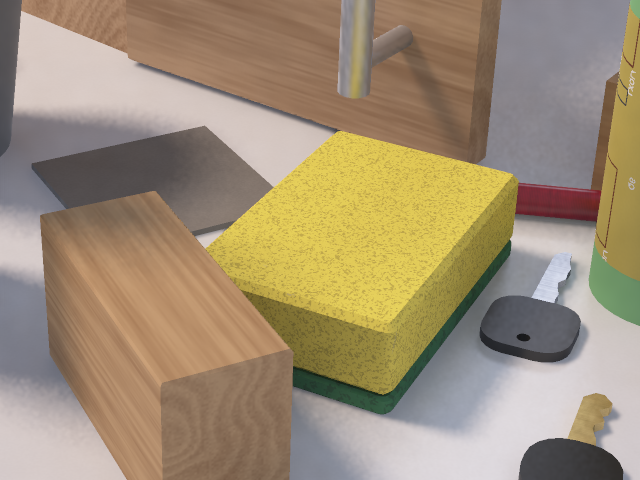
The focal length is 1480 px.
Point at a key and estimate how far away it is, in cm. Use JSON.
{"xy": [534, 320], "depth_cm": 43.6}
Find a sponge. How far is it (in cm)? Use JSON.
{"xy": [369, 261], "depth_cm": 41.2}
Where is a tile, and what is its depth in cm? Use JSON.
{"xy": [165, 168], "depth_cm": 51.3}
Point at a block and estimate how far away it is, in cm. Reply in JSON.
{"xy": [164, 346], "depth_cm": 34.3}
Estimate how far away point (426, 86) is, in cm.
51.2
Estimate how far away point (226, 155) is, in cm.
52.3
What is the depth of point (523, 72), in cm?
59.9
